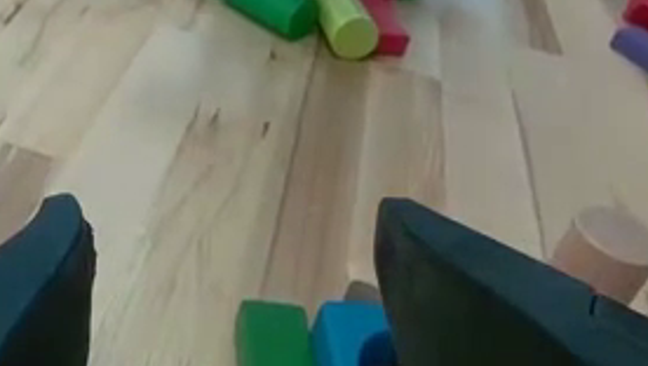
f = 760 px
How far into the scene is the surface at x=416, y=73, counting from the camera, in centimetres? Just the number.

49.0

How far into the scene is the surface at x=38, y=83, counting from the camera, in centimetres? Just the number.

37.2

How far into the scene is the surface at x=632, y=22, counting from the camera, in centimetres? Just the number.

63.1

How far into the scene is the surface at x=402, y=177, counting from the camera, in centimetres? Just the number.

39.9

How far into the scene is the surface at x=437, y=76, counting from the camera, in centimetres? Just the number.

49.4

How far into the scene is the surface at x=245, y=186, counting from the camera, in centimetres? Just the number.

35.6

